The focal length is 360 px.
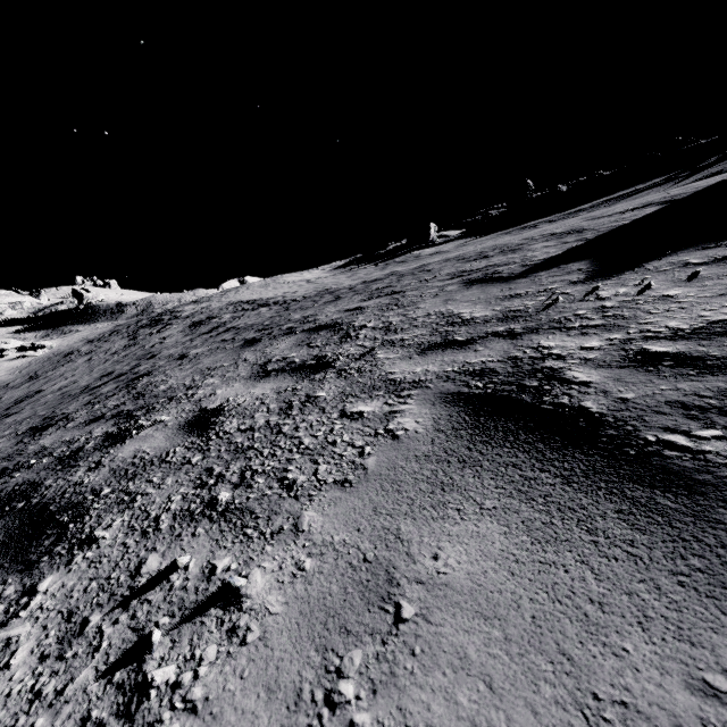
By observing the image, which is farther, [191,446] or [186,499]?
[191,446]

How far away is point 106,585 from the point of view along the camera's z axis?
1.28m

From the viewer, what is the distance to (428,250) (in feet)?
119

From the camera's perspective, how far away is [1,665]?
3.51 ft

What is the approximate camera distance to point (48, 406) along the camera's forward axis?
7496mm

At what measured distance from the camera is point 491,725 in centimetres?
62

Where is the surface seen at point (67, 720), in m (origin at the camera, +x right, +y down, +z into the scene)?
(-0.69, 0.84, 0.85)

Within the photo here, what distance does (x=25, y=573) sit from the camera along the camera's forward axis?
1.51 meters

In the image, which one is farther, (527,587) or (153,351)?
(153,351)

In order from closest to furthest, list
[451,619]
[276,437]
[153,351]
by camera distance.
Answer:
[451,619] → [276,437] → [153,351]

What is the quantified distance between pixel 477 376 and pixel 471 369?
13 centimetres

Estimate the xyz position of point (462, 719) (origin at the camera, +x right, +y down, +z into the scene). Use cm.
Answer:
(18, 63, 64)

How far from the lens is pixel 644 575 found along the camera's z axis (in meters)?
0.78

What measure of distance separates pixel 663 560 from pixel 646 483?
0.27 meters

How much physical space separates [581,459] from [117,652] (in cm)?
147

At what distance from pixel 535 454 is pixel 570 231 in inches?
355

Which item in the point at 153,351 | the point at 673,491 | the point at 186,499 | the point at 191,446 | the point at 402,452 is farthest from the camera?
the point at 153,351

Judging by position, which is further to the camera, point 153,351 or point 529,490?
point 153,351

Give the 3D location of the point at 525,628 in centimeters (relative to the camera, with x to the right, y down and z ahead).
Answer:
(33, 55, 75)

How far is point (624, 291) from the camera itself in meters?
2.80

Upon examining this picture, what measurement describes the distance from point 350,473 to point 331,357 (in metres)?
2.17

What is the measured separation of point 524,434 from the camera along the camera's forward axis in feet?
4.61

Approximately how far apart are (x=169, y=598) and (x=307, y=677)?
0.59 metres
